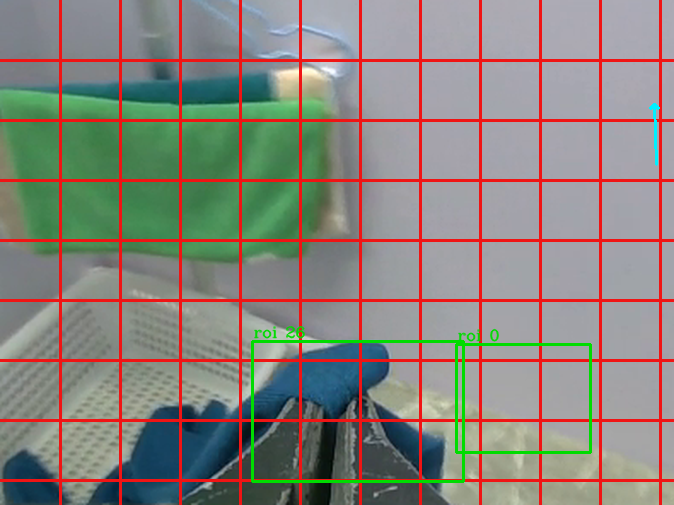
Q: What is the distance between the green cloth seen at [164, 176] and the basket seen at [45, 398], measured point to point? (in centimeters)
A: 31.6
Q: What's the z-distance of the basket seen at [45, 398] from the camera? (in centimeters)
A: 75.0
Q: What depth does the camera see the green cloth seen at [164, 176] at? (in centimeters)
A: 62.3
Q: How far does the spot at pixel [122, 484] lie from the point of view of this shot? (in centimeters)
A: 66.8
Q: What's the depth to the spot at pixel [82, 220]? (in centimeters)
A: 64.4
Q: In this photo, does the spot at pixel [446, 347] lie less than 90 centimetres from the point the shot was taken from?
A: yes
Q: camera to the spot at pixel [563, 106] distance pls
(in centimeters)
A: 53.7
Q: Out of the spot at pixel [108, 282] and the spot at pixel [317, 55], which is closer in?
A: spot at pixel [317, 55]
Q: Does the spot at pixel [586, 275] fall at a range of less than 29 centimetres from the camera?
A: no
